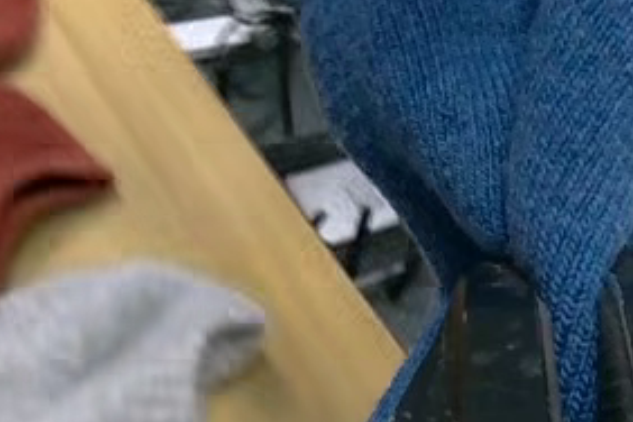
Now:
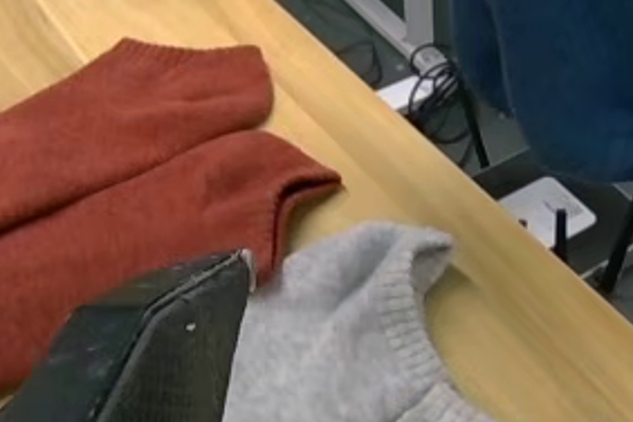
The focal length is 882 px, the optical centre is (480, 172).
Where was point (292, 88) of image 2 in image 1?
[71, 26]
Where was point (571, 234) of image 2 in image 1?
[371, 233]
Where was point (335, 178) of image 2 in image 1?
[106, 177]
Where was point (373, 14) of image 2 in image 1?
out of view
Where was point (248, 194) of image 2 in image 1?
out of view
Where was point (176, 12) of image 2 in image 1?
out of view
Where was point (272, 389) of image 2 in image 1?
out of view
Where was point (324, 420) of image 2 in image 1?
out of view
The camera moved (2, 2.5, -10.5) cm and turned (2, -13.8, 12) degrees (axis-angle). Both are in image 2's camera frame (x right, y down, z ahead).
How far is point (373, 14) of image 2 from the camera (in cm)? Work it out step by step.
In image 1: out of view, so can't triangulate
Estimated depth ~ 145.0 cm
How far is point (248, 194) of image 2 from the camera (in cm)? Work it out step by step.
In image 1: out of view, so can't triangulate
Estimated depth ~ 36.3 cm
